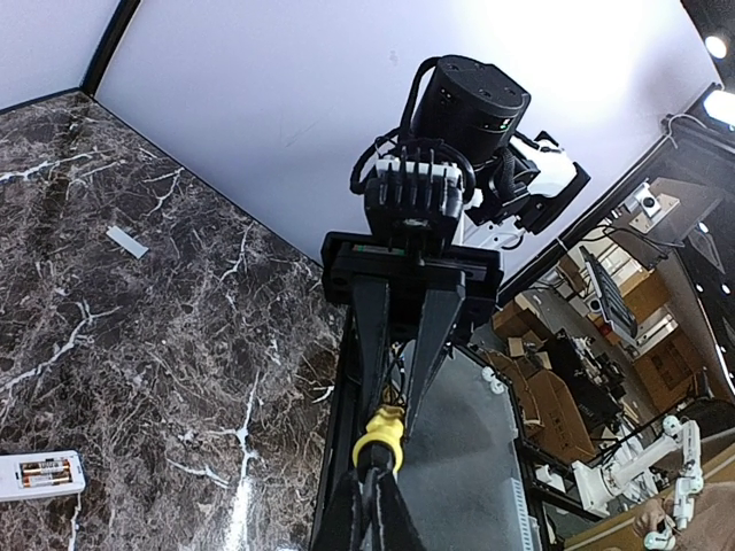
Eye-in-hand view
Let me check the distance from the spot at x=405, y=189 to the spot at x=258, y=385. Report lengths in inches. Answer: About 16.2 in
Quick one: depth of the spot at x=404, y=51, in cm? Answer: About 61.3 cm
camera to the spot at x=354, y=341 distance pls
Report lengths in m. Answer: About 0.680 m
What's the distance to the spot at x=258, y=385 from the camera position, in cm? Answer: About 48.1 cm
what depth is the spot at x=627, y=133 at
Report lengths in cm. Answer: About 63.1 cm
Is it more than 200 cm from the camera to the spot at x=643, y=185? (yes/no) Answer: No
